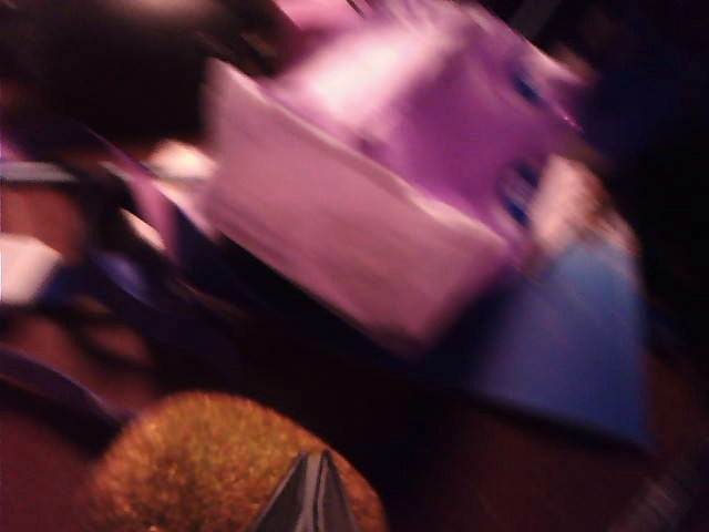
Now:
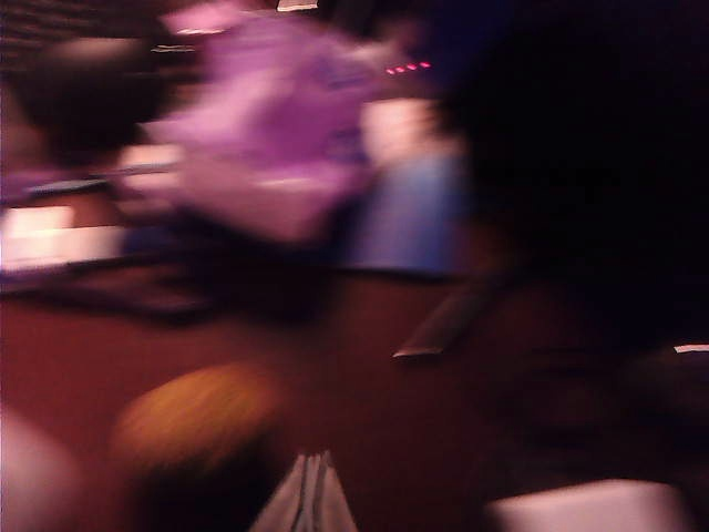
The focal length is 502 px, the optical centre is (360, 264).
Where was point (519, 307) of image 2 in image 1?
out of view
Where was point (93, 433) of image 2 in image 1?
out of view
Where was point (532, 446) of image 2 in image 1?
out of view
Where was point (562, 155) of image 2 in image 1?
out of view
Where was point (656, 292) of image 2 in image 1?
out of view
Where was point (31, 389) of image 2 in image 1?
out of view
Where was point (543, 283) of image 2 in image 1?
out of view
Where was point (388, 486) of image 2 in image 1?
out of view
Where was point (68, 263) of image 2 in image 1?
out of view
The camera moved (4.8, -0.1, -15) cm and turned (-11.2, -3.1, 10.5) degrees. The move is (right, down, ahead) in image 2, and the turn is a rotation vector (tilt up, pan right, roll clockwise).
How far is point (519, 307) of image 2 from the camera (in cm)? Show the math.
In image 1: out of view, so can't triangulate
Estimated depth ≈ 34.1 cm
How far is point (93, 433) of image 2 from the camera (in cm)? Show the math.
In image 1: out of view, so can't triangulate
Estimated depth ≈ 27.5 cm
